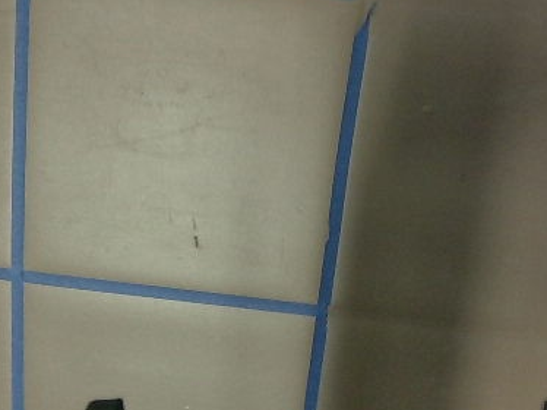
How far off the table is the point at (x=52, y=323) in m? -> 0.000 m
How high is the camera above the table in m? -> 0.481 m
